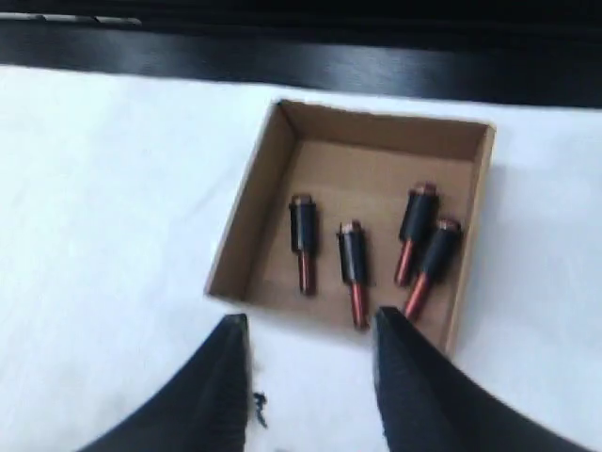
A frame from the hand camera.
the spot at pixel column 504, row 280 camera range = 30.2 cm.
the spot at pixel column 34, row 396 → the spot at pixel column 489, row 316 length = 31.5 cm.
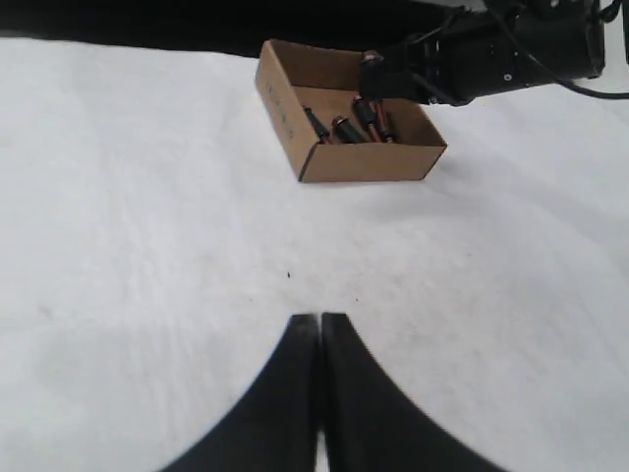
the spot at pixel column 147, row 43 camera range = 51.0 cm.
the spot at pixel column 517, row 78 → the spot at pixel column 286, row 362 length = 35.4 cm.
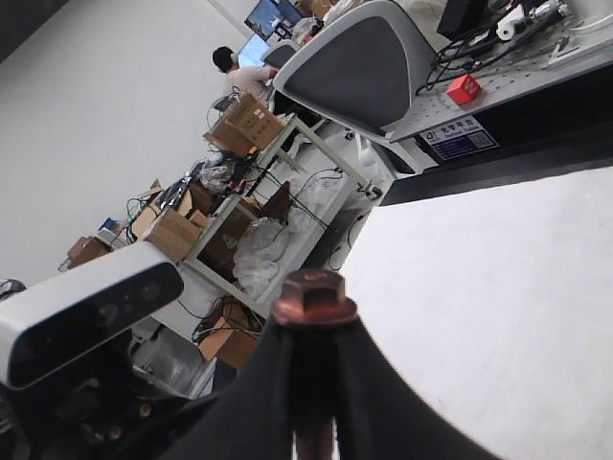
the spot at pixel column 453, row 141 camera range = 74.8 cm.
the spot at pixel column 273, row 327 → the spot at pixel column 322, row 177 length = 243.1 cm.
